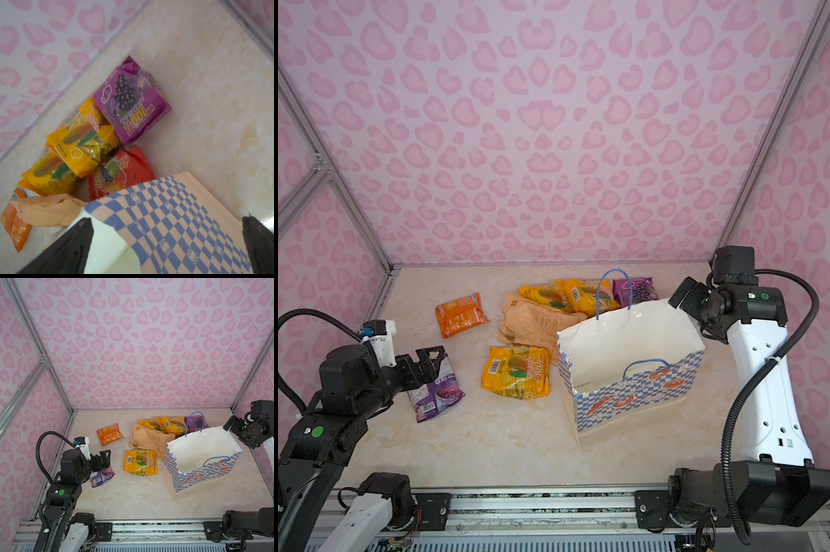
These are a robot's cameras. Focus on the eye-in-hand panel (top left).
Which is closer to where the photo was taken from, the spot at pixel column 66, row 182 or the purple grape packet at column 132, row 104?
purple grape packet at column 132, row 104

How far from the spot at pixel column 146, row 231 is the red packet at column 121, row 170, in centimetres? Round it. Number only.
23

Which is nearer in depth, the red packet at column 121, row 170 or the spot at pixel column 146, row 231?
spot at pixel column 146, row 231

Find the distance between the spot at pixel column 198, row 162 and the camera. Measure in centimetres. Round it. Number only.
33

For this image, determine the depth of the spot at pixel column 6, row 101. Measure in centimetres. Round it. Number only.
55

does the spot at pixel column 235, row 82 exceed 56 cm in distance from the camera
No.

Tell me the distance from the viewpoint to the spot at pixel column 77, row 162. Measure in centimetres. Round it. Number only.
38

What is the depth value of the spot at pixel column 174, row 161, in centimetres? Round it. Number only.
36

